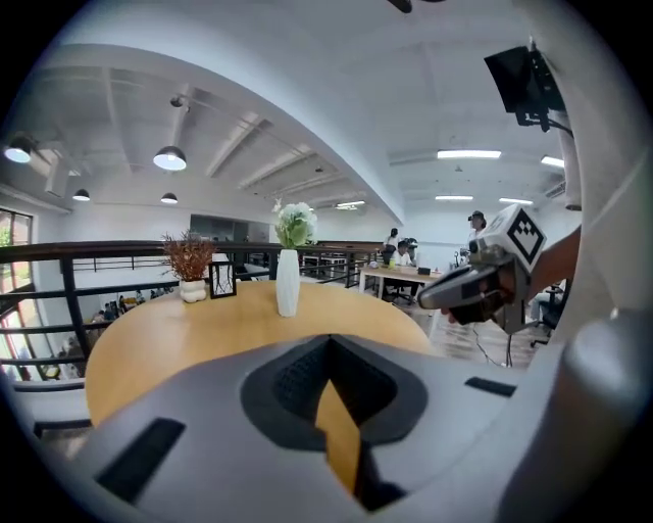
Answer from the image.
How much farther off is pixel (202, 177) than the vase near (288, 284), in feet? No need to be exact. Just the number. 12
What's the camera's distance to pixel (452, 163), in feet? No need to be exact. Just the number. 9
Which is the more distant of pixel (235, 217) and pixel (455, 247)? pixel (235, 217)
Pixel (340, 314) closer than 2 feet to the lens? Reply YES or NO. YES
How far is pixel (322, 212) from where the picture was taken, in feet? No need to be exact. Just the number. 20
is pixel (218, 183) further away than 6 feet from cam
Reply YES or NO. YES
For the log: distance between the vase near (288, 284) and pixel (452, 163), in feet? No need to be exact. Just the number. 15
